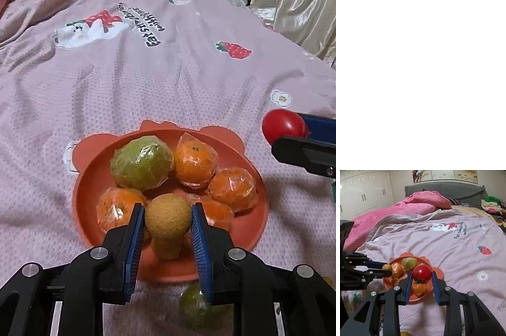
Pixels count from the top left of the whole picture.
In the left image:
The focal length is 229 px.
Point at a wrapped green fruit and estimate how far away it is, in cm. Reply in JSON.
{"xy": [141, 162], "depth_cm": 16.7}
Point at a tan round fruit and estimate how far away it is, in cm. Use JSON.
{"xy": [168, 215], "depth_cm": 11.0}
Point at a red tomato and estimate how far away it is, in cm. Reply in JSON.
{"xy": [283, 124], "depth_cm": 12.8}
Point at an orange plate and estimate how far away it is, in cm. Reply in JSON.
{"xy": [88, 194], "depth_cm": 16.7}
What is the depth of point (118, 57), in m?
0.285
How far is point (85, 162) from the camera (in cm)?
17.9
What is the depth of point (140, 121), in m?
0.228
